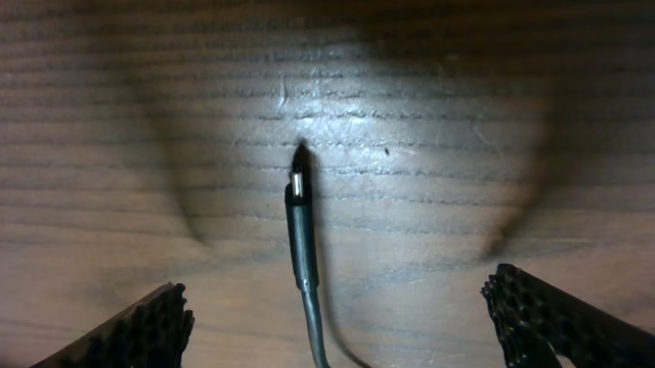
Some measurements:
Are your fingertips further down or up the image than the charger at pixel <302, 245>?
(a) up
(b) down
b
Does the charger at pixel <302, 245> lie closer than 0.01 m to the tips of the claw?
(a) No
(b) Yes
a
